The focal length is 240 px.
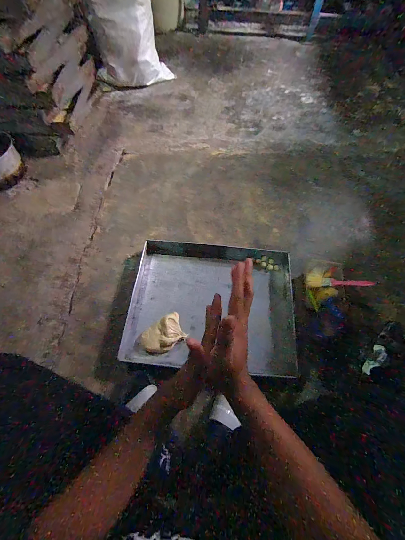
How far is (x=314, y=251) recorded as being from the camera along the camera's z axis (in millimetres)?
891

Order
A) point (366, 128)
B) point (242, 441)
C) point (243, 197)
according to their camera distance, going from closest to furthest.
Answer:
point (242, 441), point (243, 197), point (366, 128)

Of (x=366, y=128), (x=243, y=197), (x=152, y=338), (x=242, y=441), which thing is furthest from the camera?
(x=366, y=128)

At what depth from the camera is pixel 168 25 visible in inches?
66.75

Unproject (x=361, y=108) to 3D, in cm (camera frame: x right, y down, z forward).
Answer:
(84.5, -86.1, 129.9)

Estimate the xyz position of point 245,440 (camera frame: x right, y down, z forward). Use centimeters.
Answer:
(6.2, 24.9, 35.6)

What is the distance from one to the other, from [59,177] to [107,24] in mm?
784

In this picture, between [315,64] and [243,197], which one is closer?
[243,197]

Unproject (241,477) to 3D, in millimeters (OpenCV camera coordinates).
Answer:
(53, 287, 336)

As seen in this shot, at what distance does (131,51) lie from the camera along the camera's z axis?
1261 mm

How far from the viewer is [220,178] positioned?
1.105 m

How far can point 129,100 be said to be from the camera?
1370 mm

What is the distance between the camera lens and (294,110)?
1352mm

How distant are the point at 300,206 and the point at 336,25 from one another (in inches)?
57.94

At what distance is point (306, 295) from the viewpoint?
2.603 ft

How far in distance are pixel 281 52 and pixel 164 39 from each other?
794 mm

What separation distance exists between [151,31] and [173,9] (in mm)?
629

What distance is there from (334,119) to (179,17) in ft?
4.411

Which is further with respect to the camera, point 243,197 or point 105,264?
point 243,197

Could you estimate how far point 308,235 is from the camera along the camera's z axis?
3.080 ft

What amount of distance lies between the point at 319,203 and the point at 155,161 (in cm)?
75.8

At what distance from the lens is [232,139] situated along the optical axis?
1.240m

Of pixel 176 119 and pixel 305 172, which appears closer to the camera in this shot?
pixel 305 172
